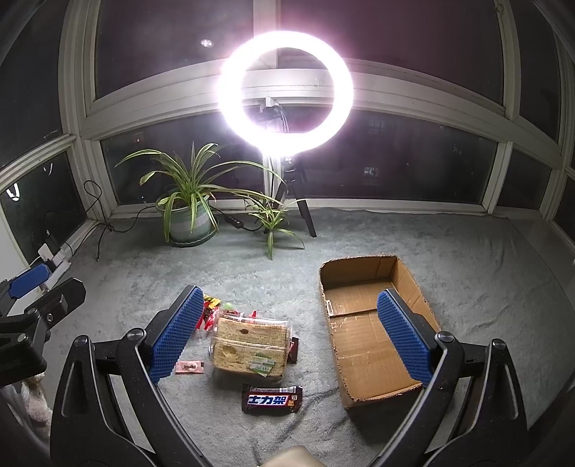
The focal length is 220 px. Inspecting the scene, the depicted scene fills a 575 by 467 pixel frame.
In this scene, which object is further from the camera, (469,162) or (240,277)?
(469,162)

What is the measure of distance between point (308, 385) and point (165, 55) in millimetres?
843

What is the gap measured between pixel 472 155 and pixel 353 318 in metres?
0.735

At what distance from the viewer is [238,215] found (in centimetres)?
66.4

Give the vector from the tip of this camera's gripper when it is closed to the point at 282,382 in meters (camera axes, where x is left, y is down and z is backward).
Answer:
(0.010, 0.194, -0.142)

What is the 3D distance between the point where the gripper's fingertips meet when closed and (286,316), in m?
0.276

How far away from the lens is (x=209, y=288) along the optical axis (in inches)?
16.93

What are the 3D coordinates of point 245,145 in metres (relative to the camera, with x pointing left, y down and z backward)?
(0.126, -0.237, -0.602)

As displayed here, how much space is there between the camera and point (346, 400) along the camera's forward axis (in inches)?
8.46

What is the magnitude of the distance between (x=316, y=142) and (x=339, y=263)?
24.7 cm

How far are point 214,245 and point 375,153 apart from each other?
1.759 feet

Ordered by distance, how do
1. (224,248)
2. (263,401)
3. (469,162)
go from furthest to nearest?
(469,162)
(224,248)
(263,401)

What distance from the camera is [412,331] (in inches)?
2.95

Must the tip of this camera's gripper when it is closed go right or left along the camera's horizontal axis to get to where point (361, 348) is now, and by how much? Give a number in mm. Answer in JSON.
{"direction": "right", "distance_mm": 118}

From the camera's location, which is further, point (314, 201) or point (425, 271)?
point (314, 201)

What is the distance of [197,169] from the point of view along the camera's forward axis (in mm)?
504

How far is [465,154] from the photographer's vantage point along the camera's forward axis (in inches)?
22.60

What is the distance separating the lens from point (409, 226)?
60.3 centimetres

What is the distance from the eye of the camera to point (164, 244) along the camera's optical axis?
55.2cm

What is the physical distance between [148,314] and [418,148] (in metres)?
0.853

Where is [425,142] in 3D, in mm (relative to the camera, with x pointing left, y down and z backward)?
(-438, -272, -573)

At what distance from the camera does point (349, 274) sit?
42.2cm

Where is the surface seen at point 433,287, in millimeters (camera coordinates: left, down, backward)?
(-321, 134, -402)

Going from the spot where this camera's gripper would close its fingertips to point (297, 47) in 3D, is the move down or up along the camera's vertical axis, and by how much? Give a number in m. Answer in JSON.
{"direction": "up", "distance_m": 0.366}

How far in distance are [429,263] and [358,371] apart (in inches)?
13.19

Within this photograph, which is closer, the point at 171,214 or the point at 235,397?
the point at 235,397

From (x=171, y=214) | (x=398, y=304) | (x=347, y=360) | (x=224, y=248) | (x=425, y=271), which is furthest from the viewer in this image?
(x=224, y=248)
